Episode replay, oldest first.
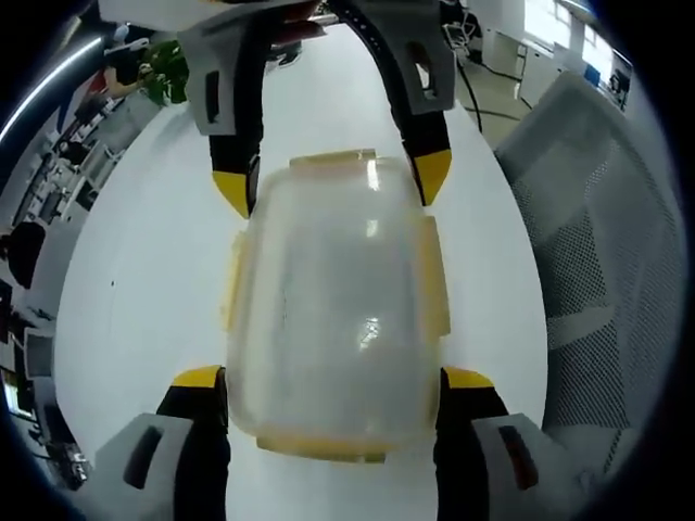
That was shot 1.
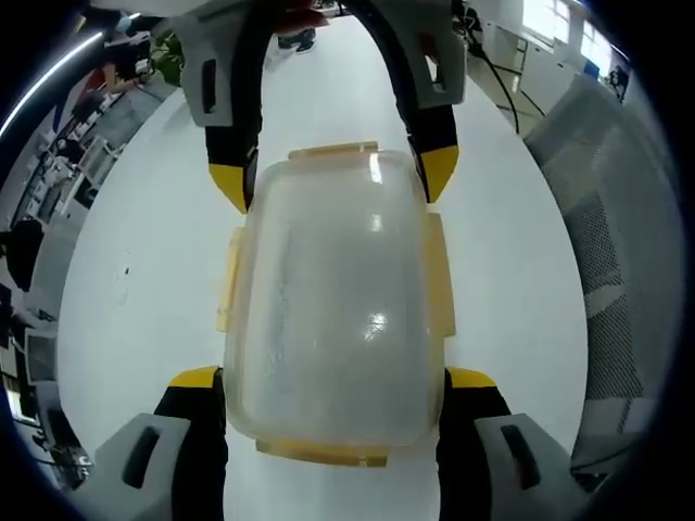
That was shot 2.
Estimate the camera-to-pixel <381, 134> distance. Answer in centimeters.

23.3 cm

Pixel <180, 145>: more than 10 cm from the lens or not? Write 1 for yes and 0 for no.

1

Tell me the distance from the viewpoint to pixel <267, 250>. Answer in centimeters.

13.6 cm

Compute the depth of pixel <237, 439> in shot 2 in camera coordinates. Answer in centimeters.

13.7 cm

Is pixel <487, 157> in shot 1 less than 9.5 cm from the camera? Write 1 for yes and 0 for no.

0

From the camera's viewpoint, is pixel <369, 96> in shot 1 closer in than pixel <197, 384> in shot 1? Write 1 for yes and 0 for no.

0

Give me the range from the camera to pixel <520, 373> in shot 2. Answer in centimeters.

12.2 cm

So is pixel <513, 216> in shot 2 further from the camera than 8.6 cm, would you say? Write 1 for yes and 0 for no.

1

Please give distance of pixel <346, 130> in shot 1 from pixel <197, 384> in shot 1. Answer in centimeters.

29.8 cm

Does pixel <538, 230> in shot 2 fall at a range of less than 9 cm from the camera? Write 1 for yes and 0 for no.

0

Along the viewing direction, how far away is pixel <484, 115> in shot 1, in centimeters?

139.8 cm

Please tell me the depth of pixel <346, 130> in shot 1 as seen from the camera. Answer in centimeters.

26.1 cm

